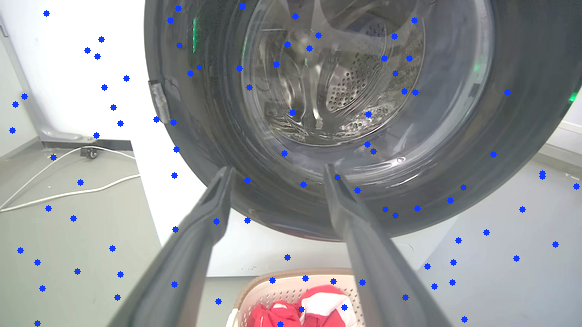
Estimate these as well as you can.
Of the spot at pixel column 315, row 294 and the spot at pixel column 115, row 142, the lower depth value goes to the spot at pixel column 315, row 294.
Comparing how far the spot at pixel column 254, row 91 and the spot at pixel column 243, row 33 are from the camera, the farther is the spot at pixel column 254, row 91.
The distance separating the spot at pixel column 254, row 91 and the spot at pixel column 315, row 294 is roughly 38 cm.
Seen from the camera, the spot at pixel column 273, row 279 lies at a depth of 40 cm.
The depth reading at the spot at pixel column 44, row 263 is 52 cm.
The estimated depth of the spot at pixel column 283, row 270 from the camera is 51 cm.
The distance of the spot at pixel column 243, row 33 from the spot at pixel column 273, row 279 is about 39 cm.
